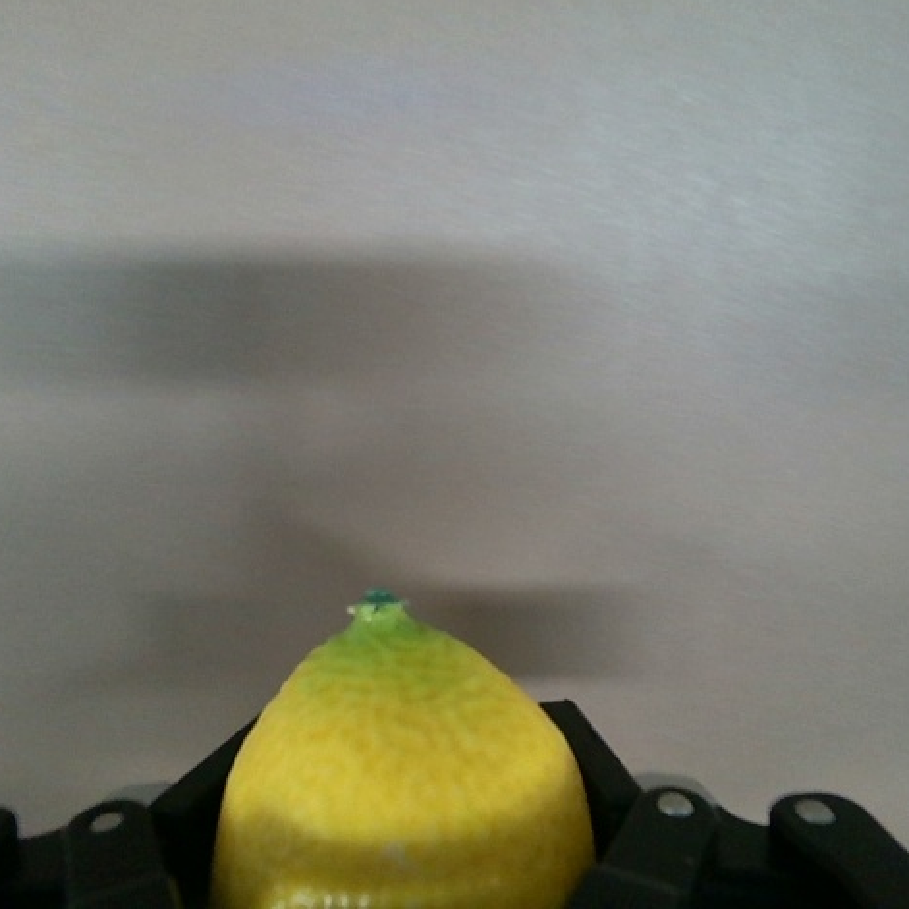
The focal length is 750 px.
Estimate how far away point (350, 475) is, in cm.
19.3
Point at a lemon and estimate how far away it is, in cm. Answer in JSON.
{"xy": [400, 778], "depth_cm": 10.0}
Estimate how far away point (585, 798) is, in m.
0.114
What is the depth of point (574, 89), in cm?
16.9
